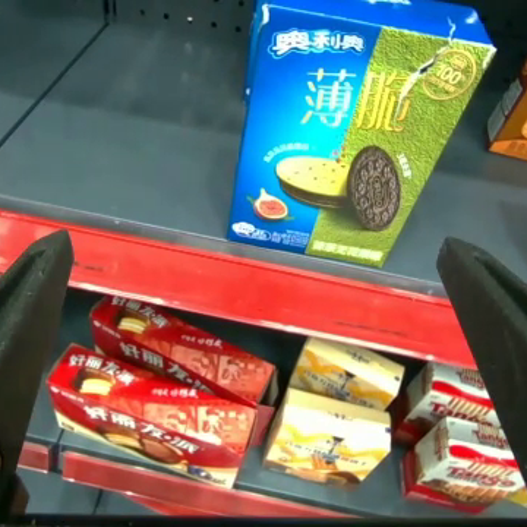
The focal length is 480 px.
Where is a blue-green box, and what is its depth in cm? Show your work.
Position in the image: (359, 125)
Endpoints: (246, 115), (450, 139)
Size in pixels = sqrt((450 - 246)^2 + (139 - 115)^2) = 205 px
Actual size: about 8.9 cm
Distance from the camera = focal length * actual size / size in pixels = 480 * 8.9 / 205 = 20.8 cm
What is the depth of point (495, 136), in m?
0.349
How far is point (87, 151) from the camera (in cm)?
31.9
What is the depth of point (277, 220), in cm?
24.8
